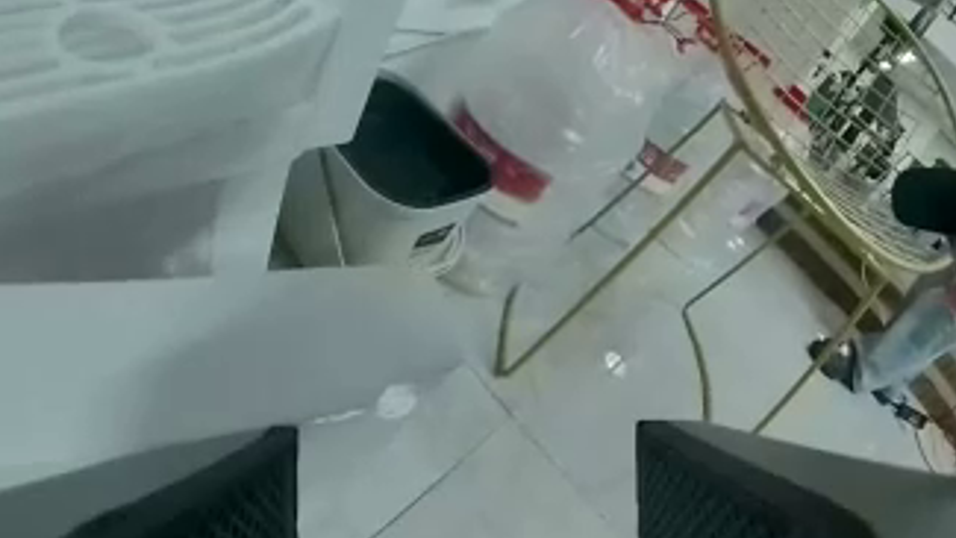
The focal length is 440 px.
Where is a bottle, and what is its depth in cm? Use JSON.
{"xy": [557, 92], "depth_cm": 51.1}
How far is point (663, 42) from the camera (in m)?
0.480
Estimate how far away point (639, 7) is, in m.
0.498
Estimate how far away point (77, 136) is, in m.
0.061
